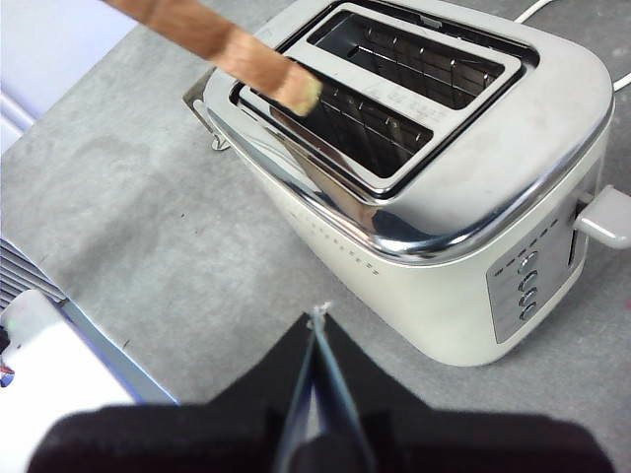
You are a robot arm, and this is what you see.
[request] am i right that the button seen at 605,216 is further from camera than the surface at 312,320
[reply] Yes.
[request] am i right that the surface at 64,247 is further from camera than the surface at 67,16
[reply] No.
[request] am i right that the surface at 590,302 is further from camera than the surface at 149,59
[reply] No.
